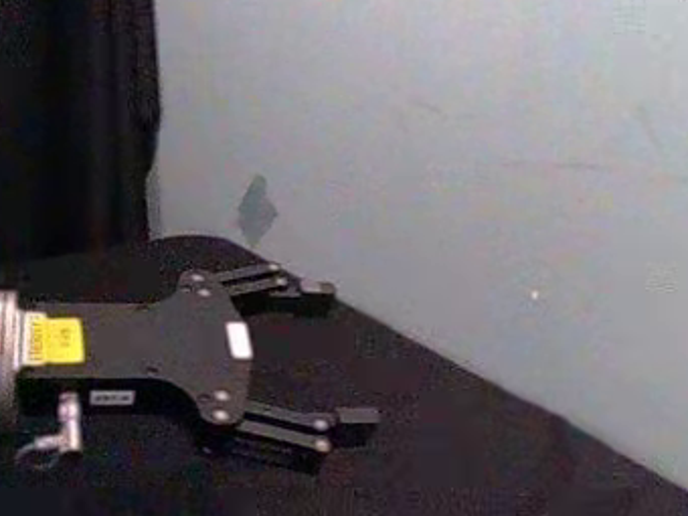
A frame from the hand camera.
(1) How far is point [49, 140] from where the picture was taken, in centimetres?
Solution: 91.3 centimetres.
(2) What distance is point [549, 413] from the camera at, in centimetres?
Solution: 56.6 centimetres.
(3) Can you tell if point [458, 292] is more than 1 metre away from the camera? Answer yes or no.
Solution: No.
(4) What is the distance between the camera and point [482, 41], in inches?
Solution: 22.5 inches.
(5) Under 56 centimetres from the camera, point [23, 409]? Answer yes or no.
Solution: Yes.
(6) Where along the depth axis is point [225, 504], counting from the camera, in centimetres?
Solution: 43.6 centimetres.
